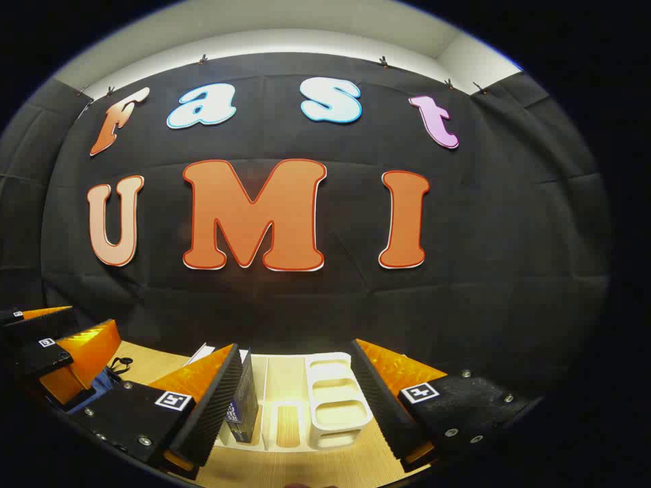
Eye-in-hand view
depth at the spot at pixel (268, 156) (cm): 51.9
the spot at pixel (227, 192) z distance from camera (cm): 49.3
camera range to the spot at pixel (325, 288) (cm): 56.4
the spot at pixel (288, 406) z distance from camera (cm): 39.6
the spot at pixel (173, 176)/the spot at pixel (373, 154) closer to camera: spot at pixel (173, 176)
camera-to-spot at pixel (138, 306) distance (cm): 45.6
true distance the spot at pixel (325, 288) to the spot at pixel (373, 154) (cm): 45.3
